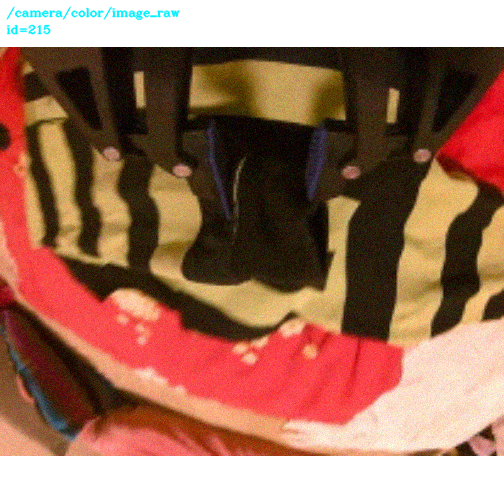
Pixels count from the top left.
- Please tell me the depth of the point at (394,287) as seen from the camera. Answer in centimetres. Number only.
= 15.9
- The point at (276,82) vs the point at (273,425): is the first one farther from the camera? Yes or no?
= no
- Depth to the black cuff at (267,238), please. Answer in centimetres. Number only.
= 11.8
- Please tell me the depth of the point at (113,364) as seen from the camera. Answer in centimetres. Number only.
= 48.0
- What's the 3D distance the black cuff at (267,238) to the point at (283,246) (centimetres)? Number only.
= 0.9
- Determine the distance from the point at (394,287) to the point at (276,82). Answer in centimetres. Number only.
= 16.9
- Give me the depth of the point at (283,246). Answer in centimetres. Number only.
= 11.8
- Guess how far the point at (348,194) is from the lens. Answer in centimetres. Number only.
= 14.3
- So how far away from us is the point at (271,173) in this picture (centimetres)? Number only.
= 10.9
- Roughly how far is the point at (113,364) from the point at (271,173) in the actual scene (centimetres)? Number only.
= 60.5
